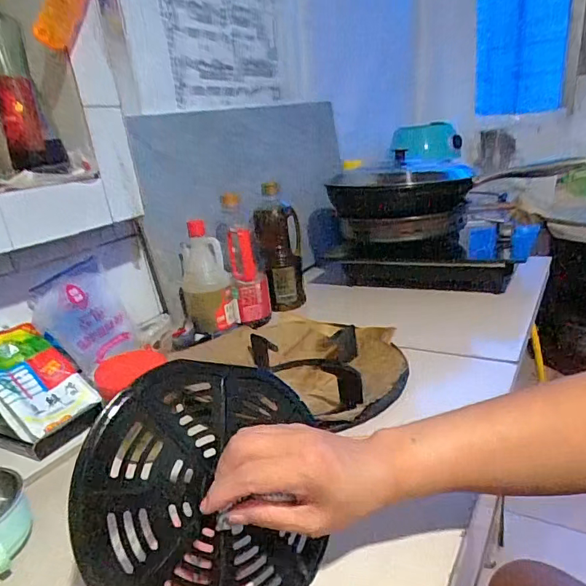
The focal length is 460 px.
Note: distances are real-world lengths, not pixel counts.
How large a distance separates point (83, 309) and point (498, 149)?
5.851 feet

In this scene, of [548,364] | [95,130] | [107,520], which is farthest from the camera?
[548,364]

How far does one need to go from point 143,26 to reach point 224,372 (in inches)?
27.19

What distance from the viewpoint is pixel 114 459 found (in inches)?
11.70

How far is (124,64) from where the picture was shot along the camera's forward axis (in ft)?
2.473

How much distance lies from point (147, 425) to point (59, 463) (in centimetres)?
31.1

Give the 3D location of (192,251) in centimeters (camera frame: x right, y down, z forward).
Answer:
(-17.1, -6.6, 80.3)

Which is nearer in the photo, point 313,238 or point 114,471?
point 114,471

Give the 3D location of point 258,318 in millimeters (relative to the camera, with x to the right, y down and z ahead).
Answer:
(-67, 54, 898)

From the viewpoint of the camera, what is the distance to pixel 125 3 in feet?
2.553

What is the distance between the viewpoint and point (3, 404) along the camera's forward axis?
1.795 feet

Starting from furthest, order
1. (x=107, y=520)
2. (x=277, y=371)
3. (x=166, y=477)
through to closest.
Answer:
1. (x=277, y=371)
2. (x=166, y=477)
3. (x=107, y=520)

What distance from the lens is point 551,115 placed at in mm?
1837

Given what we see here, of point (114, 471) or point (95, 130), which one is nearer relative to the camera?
point (114, 471)

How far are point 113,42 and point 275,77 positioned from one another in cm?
47.6

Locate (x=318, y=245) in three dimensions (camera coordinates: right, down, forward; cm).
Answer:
(5.5, -9.9, 104.8)

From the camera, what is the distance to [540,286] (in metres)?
1.200

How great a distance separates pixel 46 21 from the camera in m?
0.590

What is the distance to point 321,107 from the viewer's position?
1.396 metres

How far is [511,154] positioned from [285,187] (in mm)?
1190

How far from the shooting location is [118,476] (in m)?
0.293

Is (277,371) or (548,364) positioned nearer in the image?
(277,371)

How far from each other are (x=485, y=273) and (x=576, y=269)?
0.853 m
